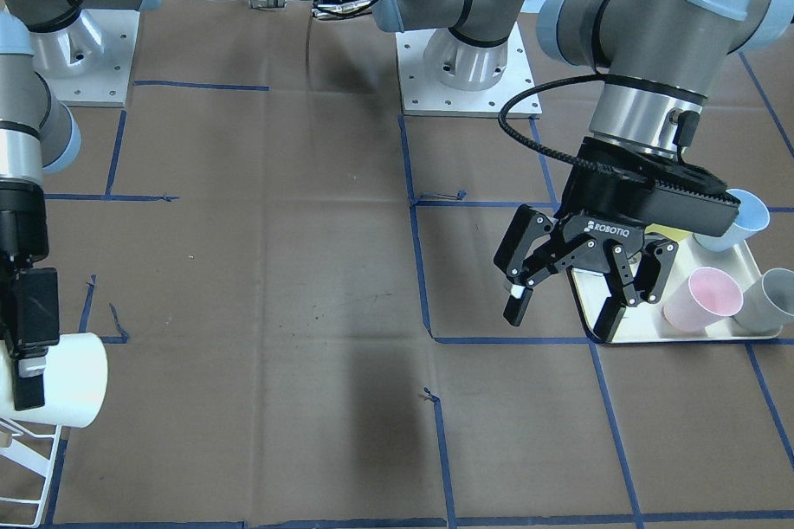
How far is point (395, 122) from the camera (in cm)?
107.2
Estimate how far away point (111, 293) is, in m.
0.88
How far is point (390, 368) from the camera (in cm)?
84.0
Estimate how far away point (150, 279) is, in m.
0.90
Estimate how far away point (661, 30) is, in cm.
44.2
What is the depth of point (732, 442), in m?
0.81
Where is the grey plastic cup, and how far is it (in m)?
(777, 298), 0.879 m
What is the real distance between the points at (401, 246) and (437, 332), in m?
0.15
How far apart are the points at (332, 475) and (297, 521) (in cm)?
6.9
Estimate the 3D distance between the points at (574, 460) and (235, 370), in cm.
46.6
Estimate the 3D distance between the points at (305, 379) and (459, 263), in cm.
30.4
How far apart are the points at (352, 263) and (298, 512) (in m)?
0.36
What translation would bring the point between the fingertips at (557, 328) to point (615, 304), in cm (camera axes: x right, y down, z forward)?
5.0, -2.3, -0.5
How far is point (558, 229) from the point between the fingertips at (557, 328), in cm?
10.0
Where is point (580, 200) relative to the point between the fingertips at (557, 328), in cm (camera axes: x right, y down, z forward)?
-0.4, -11.2, -5.7
